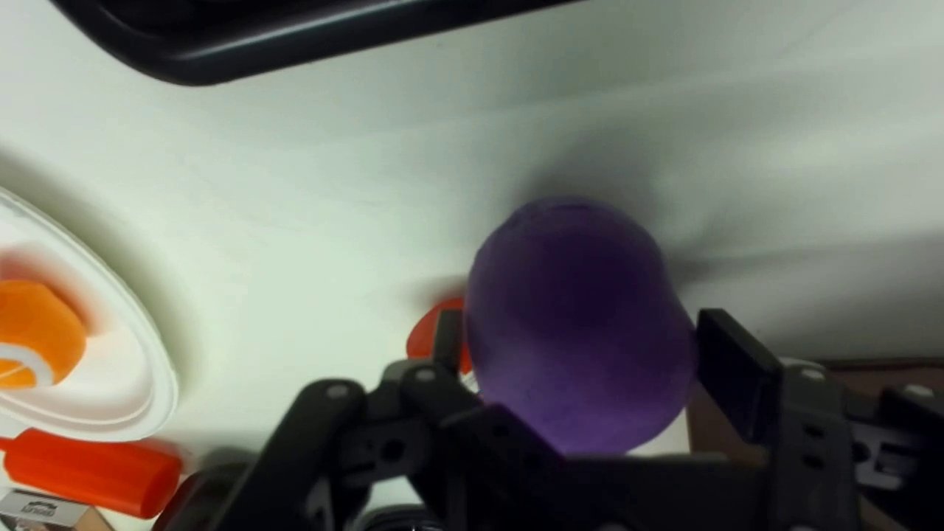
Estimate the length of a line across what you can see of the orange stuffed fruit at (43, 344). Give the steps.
Physical size ≈ 4.7 cm
Edges: (43, 284), (43, 386)
Size in the image = 386 − 284 = 102 px
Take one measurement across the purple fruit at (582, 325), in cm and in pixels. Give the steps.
Physical size ≈ 6.1 cm
Edges: (474, 373), (672, 286)
Size in the image = √((672 − 474)² + (373 − 286)²) = 216 px
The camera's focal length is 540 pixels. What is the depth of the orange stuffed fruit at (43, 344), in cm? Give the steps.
Distance = focal length × physical size / size in the image = 540 × 4.7 / 102 = 24.9 cm
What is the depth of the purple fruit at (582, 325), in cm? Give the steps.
Distance = focal length × physical size / size in the image = 540 × 6.1 / 216 = 15.2 cm
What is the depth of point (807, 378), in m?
0.12
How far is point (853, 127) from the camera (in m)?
0.15
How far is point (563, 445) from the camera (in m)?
0.14
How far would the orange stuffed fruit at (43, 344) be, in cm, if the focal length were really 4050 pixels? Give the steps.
Distance = focal length × physical size / size in the image = 4050 × 4.7 / 102 = 186.6 cm
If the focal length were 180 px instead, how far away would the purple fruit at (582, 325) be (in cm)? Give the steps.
Distance = focal length × physical size / size in the image = 180 × 6.1 / 216 = 5.1 cm
